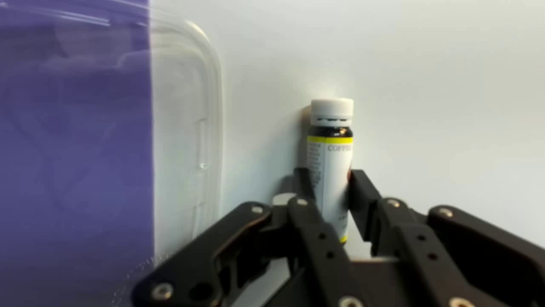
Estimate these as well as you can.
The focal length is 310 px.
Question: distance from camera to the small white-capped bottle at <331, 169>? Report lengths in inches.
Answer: 6.2 inches.

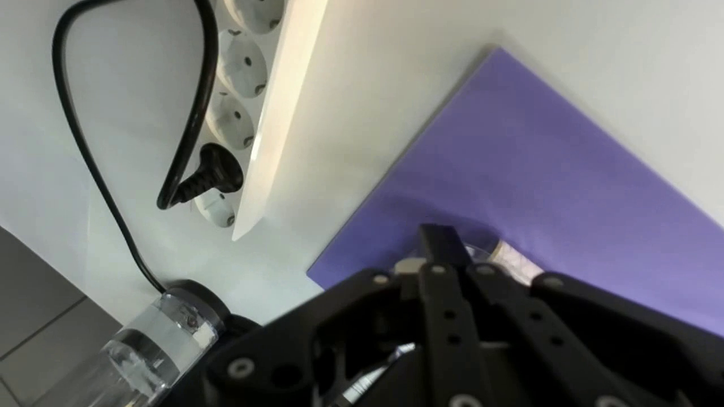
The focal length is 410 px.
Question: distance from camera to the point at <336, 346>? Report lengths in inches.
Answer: 4.0 inches.

